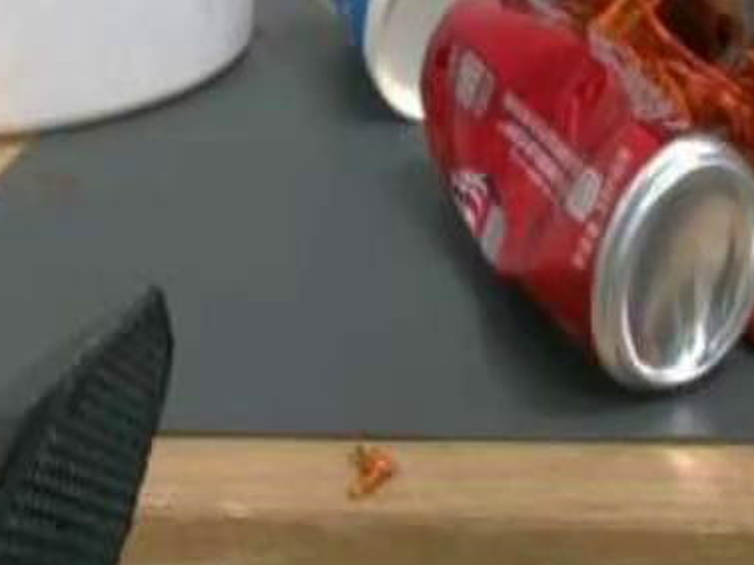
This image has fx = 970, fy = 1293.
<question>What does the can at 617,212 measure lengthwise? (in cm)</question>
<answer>13.9 centimetres</answer>
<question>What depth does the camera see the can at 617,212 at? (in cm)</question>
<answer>24.3 centimetres</answer>
